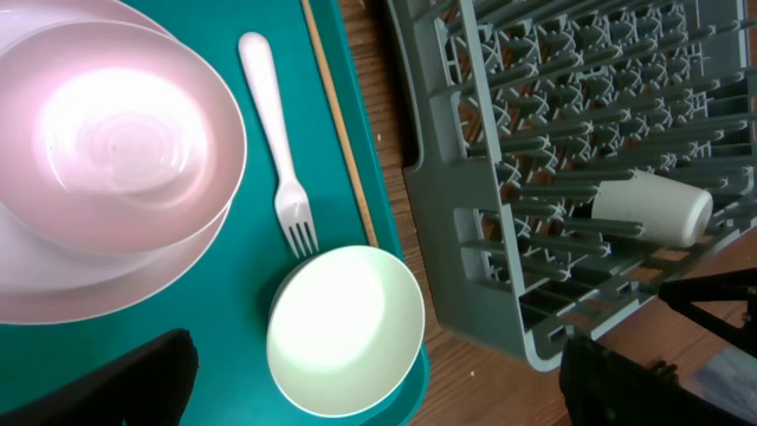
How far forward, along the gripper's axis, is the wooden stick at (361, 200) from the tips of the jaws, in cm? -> 21.2 cm in the pointing direction.
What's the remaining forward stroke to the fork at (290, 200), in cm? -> Around 18.4 cm forward.
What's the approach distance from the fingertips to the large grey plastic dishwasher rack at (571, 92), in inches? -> 12.8 in or so.
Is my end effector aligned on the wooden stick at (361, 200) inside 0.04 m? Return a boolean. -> false
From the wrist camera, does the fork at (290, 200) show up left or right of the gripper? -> The fork at (290, 200)? left.
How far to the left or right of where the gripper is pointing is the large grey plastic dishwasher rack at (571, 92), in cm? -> 19.1 cm to the right or so.
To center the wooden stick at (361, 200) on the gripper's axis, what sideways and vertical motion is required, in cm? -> It's 1.5 cm to the left and 5.4 cm down.
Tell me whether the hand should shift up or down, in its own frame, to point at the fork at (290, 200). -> In the gripper's own frame, pointing straight at the fork at (290, 200) requires the gripper to move down.
